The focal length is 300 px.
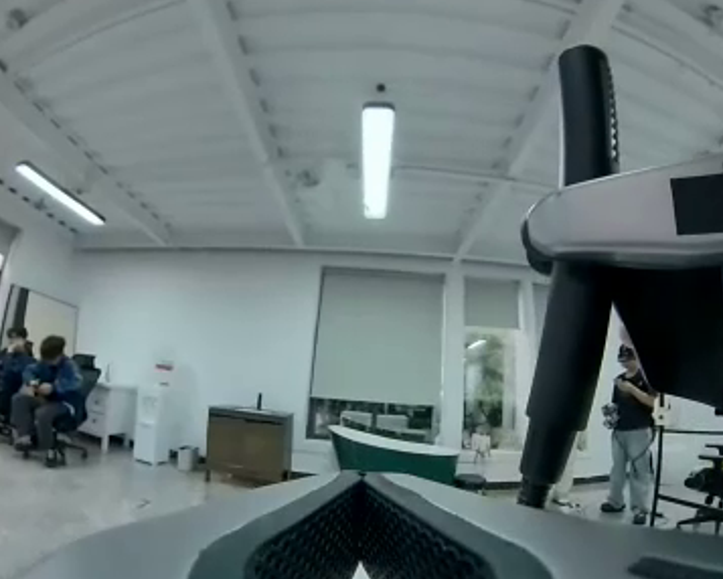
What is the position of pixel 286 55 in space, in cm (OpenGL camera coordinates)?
(-42.9, 138.8, -156.4)

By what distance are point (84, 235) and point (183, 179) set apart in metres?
2.440

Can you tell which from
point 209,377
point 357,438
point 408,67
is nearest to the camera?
point 408,67

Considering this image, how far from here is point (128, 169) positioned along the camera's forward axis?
242.0 centimetres

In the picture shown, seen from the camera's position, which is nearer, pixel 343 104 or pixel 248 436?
pixel 343 104

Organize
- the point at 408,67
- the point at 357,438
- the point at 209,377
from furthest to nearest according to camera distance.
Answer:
the point at 209,377 > the point at 357,438 > the point at 408,67

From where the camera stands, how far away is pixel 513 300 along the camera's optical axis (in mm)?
3621

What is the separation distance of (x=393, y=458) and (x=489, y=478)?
1.453m

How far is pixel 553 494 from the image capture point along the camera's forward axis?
218.6 centimetres

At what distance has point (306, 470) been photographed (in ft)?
9.526

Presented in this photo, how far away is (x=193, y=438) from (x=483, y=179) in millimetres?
3828

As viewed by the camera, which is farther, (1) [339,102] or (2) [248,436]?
(2) [248,436]

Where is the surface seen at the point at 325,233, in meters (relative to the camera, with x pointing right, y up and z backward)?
(-0.424, 0.658, -3.556)

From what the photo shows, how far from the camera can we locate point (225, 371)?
10.451ft

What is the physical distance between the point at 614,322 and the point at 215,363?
5.087m

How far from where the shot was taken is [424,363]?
3.394 metres

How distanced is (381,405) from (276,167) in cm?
262.2

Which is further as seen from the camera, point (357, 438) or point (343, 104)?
point (357, 438)

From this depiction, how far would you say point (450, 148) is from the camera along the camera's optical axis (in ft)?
7.286

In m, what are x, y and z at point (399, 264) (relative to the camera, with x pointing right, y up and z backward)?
(0.468, 0.313, -3.711)

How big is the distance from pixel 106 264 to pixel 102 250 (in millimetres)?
269

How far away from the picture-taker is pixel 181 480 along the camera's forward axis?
7.170 feet

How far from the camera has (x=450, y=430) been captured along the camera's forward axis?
3.100 meters
